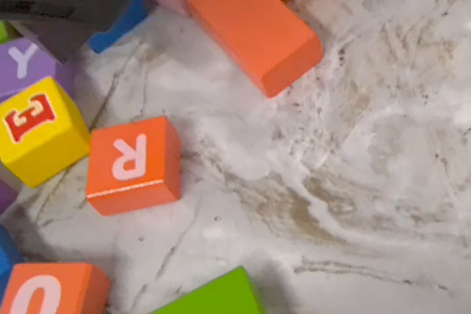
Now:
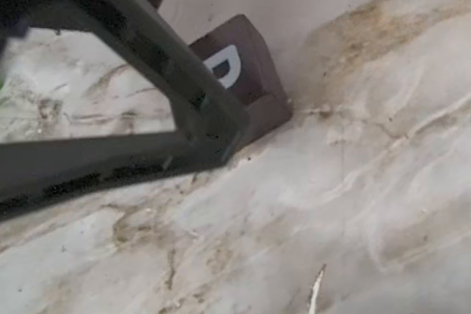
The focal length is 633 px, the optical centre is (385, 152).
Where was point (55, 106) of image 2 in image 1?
out of view
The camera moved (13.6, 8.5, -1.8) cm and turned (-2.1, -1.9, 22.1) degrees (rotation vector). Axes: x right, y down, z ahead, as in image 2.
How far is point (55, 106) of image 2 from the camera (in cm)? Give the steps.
Match in image 1: out of view, so can't triangulate
Depth by eye ≈ 21.6 cm
